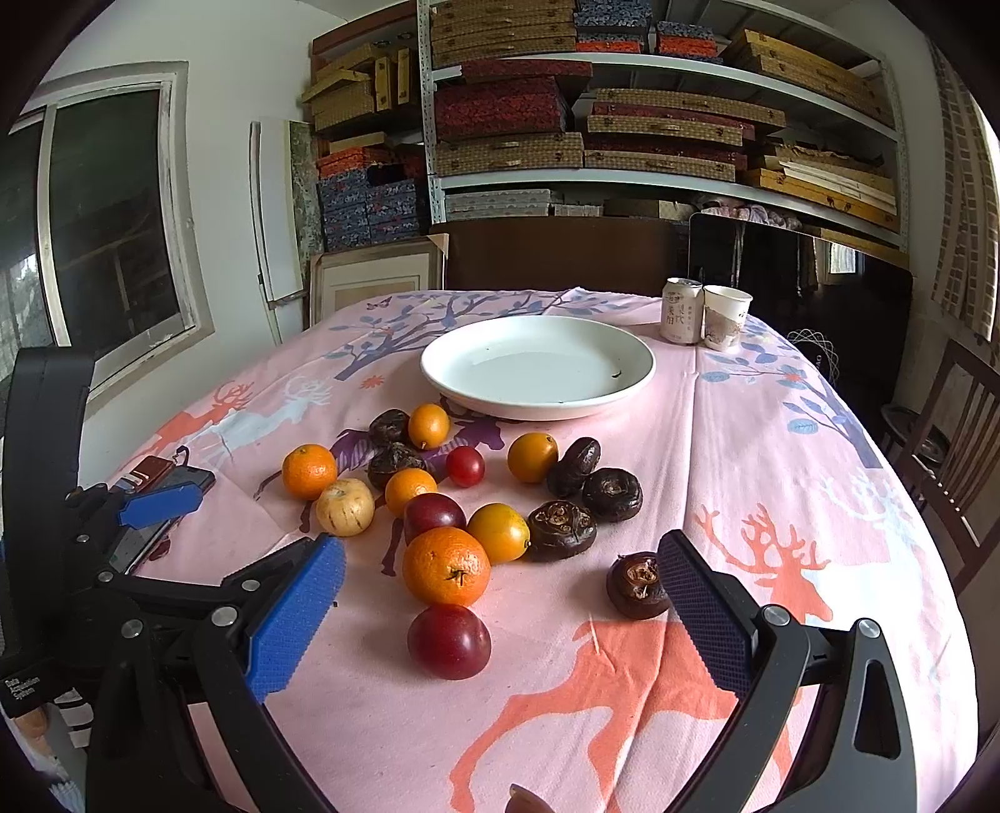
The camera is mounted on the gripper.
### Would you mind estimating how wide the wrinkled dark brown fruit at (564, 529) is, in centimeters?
4.1

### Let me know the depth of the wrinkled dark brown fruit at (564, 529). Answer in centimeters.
22.0

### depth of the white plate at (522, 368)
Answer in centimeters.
44.4

